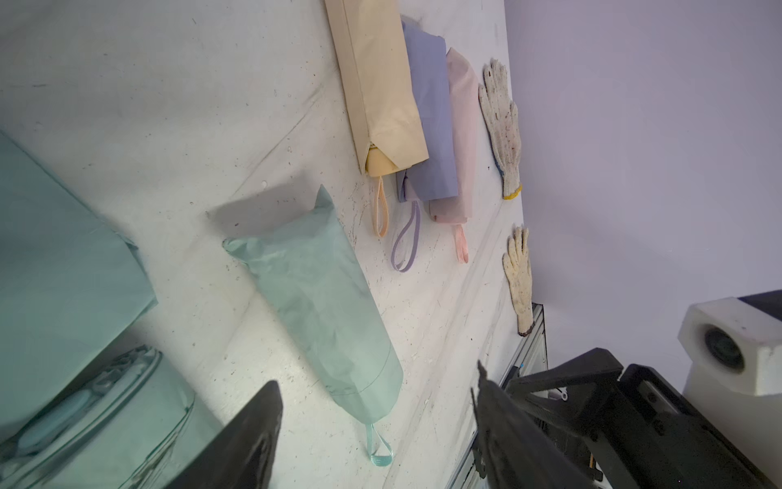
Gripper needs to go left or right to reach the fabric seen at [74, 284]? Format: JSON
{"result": "left"}
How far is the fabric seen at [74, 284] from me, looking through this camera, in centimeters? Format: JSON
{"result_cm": 12.0}
